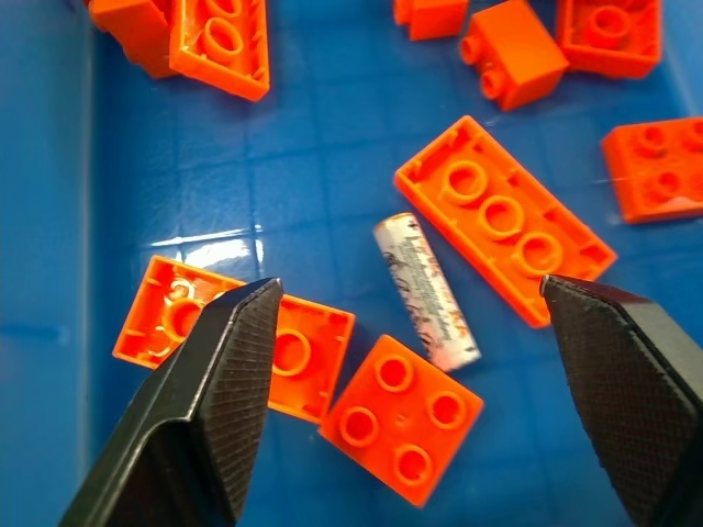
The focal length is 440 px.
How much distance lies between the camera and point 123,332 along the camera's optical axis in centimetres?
11.9

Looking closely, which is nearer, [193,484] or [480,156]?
[193,484]

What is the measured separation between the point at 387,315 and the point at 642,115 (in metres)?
0.117

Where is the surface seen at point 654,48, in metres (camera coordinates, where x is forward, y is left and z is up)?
(0.144, -0.104, 0.072)

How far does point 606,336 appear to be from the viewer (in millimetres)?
74

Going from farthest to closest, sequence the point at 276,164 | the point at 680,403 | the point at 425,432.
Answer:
the point at 276,164
the point at 425,432
the point at 680,403

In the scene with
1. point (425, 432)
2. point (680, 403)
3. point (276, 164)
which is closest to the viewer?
point (680, 403)

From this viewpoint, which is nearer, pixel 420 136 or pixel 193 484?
pixel 193 484

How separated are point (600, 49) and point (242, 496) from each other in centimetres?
17.0

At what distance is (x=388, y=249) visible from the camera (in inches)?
5.26

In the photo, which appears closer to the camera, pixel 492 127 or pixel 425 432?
pixel 425 432

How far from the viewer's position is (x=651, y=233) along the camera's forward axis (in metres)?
0.142

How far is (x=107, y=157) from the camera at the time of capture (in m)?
0.151

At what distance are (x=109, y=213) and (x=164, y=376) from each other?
0.103 meters

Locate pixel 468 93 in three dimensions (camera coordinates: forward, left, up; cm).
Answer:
(15.8, -4.5, 6.2)

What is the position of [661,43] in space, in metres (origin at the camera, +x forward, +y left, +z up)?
(0.158, -0.116, 0.081)

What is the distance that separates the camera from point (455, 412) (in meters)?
0.118

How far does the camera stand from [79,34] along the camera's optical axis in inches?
6.17

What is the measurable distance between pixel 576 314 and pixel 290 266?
87 mm

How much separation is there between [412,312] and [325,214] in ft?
0.148

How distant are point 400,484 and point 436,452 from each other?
1.3 cm

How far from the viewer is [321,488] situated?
125mm

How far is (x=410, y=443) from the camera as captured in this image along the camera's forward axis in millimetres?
115
